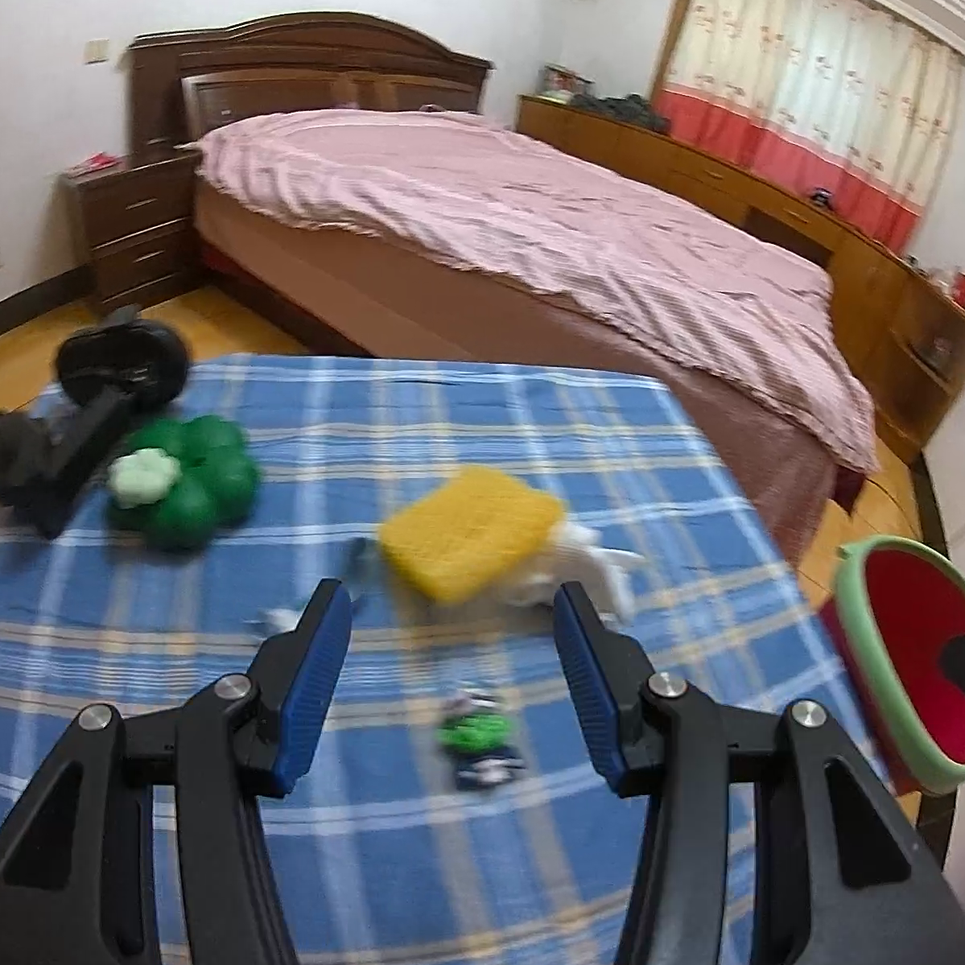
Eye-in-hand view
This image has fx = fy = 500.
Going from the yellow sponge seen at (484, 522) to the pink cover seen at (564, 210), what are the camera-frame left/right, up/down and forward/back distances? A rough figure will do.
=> 271 millimetres to the right; 708 millimetres up; 937 millimetres forward
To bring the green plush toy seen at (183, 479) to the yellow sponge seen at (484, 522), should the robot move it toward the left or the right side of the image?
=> right
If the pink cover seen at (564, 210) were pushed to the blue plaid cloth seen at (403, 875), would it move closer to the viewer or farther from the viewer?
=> closer
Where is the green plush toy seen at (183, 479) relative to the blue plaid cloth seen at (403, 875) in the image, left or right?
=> left
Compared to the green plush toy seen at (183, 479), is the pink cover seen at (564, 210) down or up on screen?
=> up
